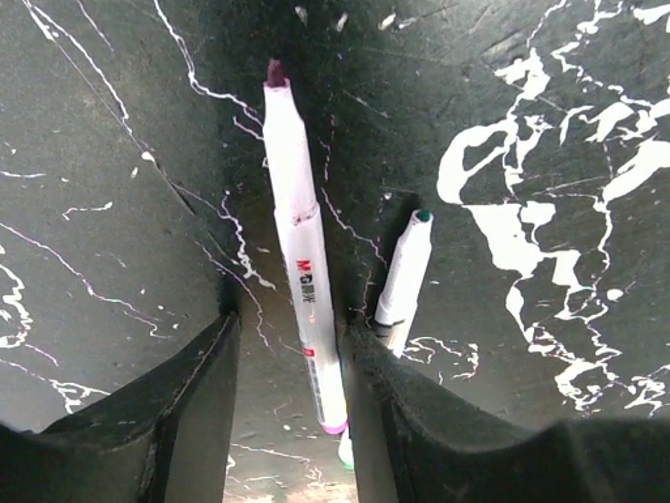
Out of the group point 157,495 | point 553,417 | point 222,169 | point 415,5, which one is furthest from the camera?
point 222,169

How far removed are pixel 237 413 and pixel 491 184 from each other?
123 mm

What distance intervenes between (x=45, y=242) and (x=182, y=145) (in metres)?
0.05

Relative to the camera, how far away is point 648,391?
187 millimetres

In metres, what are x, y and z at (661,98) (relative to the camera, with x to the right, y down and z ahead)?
(0.063, -0.029, 0.103)

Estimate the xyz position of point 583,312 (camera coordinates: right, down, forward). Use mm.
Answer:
(71, 18, 152)

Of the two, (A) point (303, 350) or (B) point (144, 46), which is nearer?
(B) point (144, 46)

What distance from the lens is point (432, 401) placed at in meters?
0.08

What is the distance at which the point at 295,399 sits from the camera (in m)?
0.18

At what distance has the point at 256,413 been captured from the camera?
18.6 cm

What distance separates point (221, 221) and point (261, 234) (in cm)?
1.0

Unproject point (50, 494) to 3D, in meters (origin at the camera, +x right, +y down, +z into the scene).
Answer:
(-0.025, 0.021, 0.042)

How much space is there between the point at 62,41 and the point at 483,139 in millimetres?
82

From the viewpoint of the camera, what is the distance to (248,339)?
152 millimetres

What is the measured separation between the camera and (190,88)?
0.09 metres

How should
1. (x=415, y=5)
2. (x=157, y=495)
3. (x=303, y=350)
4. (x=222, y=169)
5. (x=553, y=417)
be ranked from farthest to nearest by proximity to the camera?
(x=303, y=350) → (x=222, y=169) → (x=415, y=5) → (x=157, y=495) → (x=553, y=417)

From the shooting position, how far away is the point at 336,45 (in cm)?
9.0

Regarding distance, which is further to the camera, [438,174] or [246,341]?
[246,341]

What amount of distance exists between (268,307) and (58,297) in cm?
5.8

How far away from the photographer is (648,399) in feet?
0.63

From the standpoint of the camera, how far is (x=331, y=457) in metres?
0.22

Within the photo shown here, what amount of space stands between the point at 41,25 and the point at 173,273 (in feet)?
0.21
